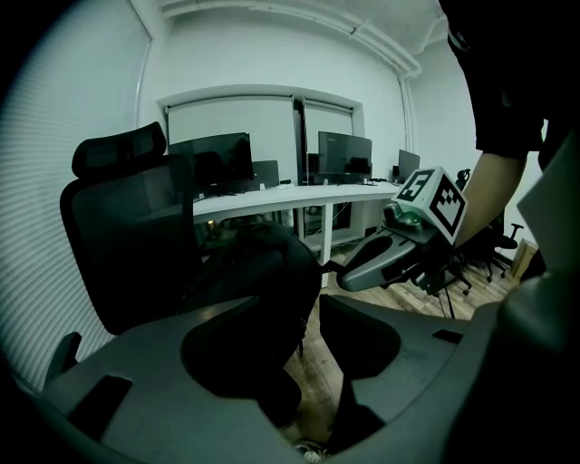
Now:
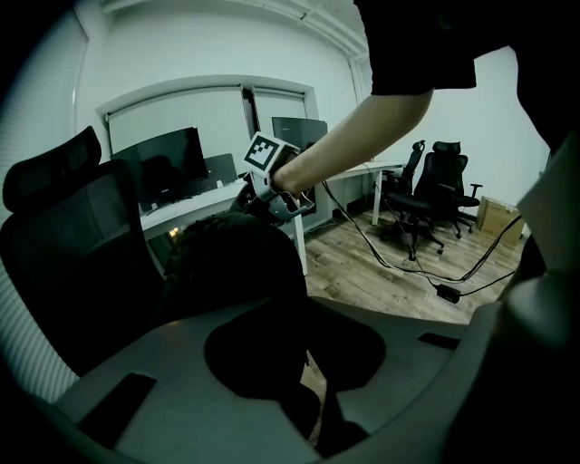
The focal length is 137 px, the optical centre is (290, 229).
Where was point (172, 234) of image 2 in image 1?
[210, 222]
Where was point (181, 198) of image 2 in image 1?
[226, 193]
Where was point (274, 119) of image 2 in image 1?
[320, 133]
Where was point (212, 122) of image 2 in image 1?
[263, 129]
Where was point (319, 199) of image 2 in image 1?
[354, 215]
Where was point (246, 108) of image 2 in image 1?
[296, 118]
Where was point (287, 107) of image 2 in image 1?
[335, 121]
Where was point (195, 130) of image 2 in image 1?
[247, 135]
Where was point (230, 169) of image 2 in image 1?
[274, 174]
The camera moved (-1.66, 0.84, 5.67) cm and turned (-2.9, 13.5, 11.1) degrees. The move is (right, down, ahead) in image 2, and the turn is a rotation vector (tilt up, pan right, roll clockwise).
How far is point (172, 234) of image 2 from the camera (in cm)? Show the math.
Match in image 1: (210, 222)
Lens distortion: too large to triangulate
Estimated depth ≈ 150.4 cm
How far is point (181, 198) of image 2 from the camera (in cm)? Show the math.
Match in image 1: (226, 193)
Lens distortion: too large to triangulate
Estimated depth ≈ 87.2 cm
